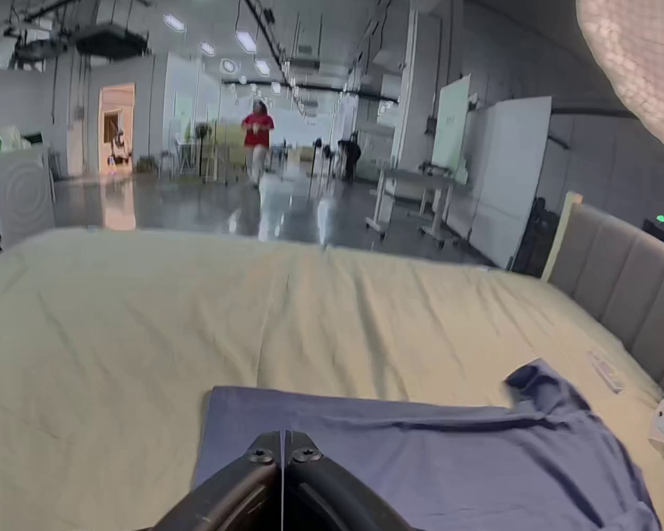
Prompt: So how far away from us is point column 279, row 305 in this picture?
Response: 21.1 inches.

Prompt: For this image, determine the depth of point column 463, row 404.
Response: Looks like 14.7 inches.

Prompt: Camera-to-point column 264, row 458 range?
Response: It's 3.0 inches away.

Prompt: If I drew a straight line from point column 493, row 458 to point column 264, row 458, how long would it be?
Response: I'd say 13.9 inches.

